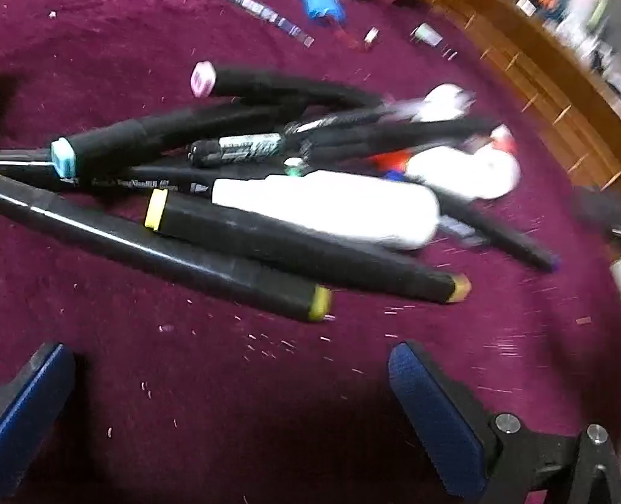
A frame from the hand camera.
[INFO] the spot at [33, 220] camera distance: 10.4 cm
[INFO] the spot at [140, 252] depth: 11.6 cm
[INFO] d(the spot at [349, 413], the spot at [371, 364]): 2.3 cm
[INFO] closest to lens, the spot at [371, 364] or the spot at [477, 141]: The spot at [371, 364]
